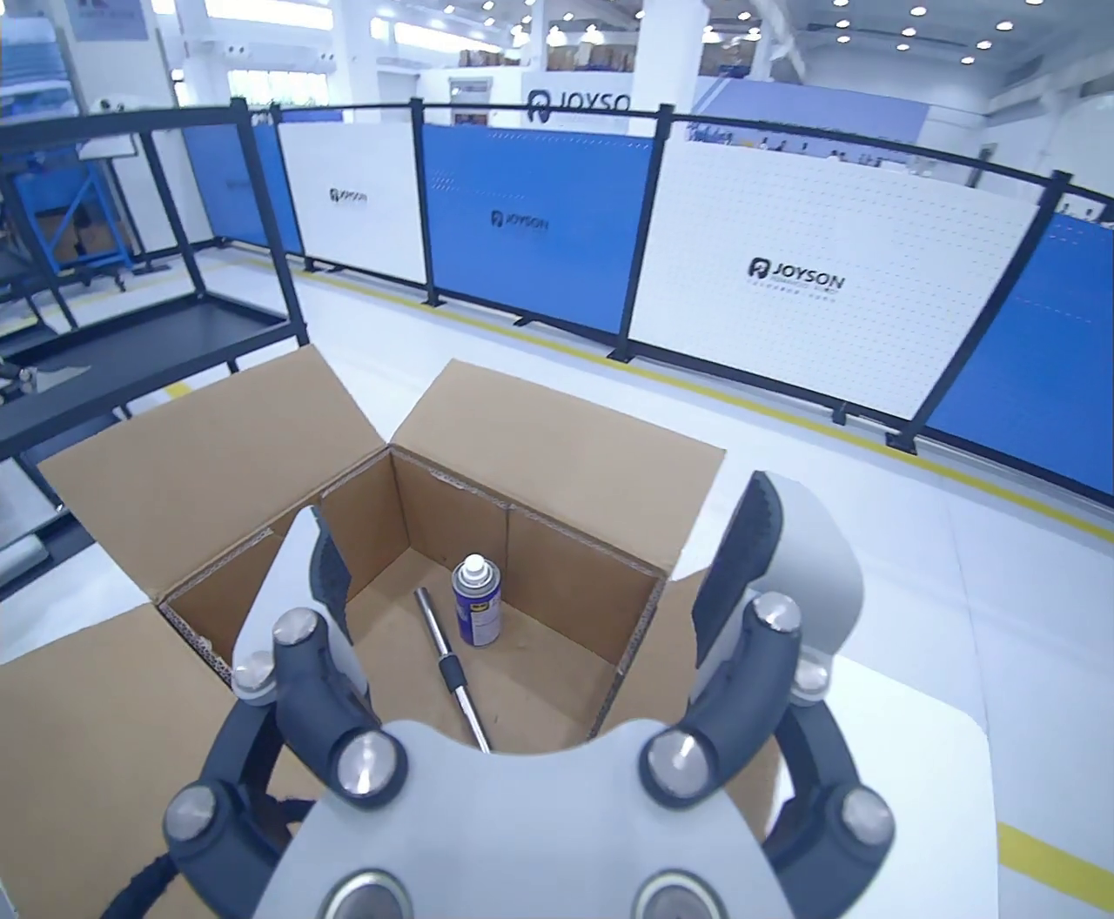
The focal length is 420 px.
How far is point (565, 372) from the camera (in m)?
2.196
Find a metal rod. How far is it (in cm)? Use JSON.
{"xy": [447, 661], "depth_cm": 39.0}
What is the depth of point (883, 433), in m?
1.971
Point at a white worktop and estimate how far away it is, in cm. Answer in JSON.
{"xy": [889, 781], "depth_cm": 34.5}
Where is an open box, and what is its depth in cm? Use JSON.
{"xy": [593, 573], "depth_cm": 36.1}
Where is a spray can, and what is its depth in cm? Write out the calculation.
Position in the image: (476, 607)
Edge pixels: (455, 601), (502, 599)
Size in the image = √((502 - 455)² + (601 - 599)²) = 47 px
Actual size ≈ 3.9 cm
Depth = focal length × actual size / size in the image = 420 × 3.9 / 47 = 34.9 cm
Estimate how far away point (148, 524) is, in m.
0.289
